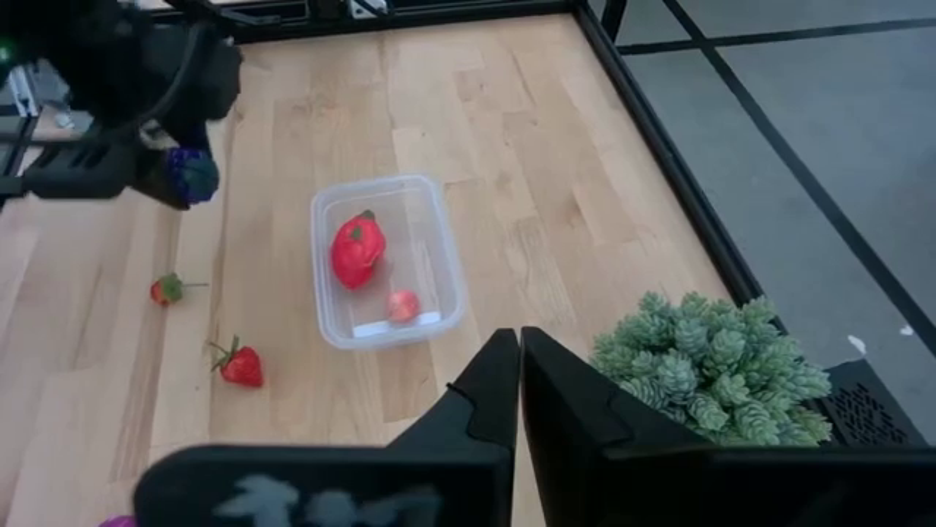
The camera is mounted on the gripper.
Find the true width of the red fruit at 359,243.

5.2 cm.

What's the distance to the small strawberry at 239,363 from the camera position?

38.8 cm.

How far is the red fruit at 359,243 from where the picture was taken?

43.1 cm.

